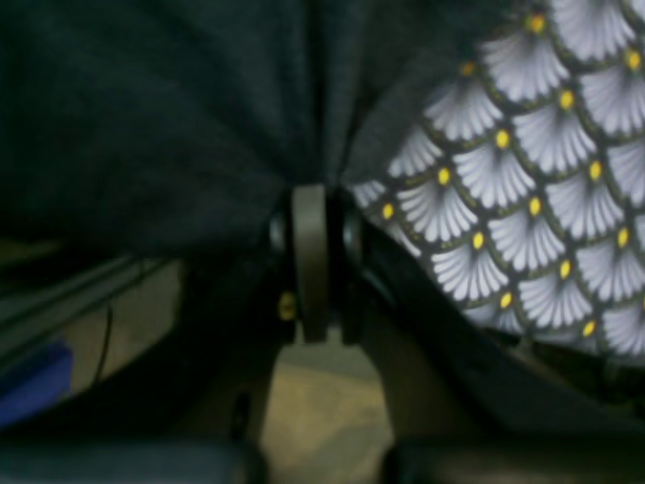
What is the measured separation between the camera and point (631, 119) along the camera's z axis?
0.135 metres

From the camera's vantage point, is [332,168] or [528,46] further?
[528,46]

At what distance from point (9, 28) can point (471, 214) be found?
170mm

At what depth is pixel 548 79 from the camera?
0.133 meters

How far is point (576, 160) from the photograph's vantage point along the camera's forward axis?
5.49 inches

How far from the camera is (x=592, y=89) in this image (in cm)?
13.3

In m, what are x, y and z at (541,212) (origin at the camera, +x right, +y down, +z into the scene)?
(0.088, -0.012, 0.146)

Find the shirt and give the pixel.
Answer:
[133,121]

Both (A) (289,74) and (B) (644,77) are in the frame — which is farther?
(B) (644,77)

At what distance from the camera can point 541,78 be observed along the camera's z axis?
13.3 centimetres

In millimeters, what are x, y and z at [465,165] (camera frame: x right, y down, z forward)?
(56, -30, 142)

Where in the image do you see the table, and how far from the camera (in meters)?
[570, 202], 0.144 meters

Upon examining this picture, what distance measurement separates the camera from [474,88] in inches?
5.34

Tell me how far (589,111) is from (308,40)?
108 millimetres

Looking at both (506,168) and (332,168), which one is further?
(506,168)

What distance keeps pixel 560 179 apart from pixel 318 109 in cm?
10.1

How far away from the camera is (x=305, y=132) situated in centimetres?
10.8

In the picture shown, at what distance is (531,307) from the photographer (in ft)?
0.504

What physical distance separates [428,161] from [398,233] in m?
0.030
